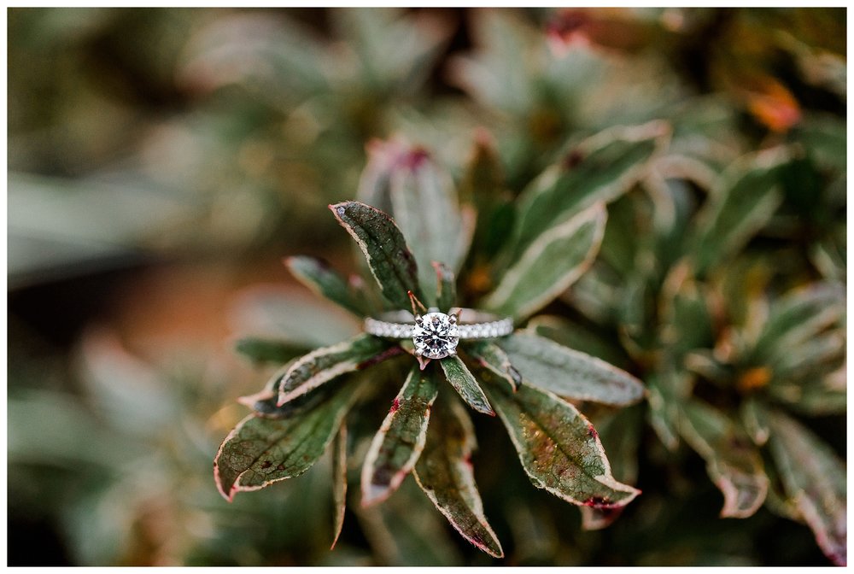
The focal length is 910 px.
Input: Hey, how wide's the green leaf near column 455, row 477?
Output: 0.7 cm
Input: How much length does the silver ring setting near column 438, row 328 have?
Output: 2.0 cm
Input: Estimate the actual length of the ring band near column 464, row 330.
Output: 2.0 cm
Input: Guess how far the silver ring setting near column 438, row 328 is from the lens.
Output: 12.0 cm
